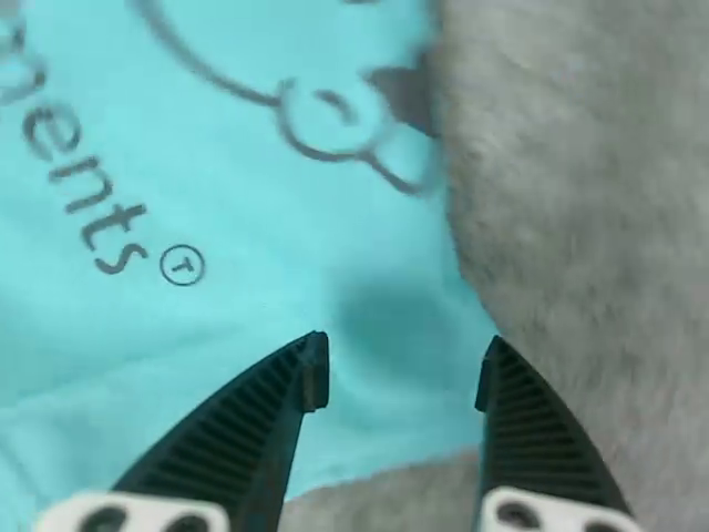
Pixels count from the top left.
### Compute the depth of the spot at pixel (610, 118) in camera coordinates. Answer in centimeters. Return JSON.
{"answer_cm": 16.1}

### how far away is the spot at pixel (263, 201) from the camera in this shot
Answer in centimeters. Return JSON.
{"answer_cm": 15.3}

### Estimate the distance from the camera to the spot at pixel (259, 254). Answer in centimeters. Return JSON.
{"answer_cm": 15.7}

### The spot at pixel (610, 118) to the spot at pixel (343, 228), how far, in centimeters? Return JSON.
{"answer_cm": 9.3}

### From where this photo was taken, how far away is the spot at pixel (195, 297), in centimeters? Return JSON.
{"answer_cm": 15.7}

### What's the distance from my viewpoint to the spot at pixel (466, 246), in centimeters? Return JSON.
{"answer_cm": 16.5}

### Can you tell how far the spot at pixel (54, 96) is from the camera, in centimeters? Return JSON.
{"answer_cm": 14.0}

